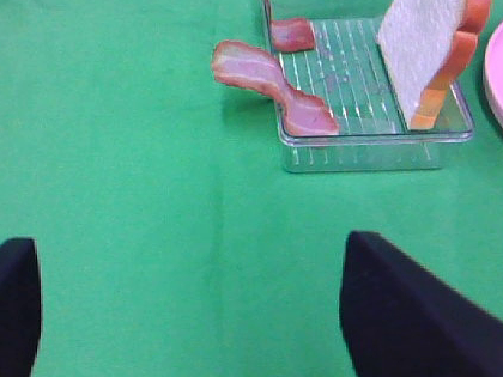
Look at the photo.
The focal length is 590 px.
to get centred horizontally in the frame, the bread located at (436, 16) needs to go left.
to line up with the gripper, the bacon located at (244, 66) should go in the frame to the left.
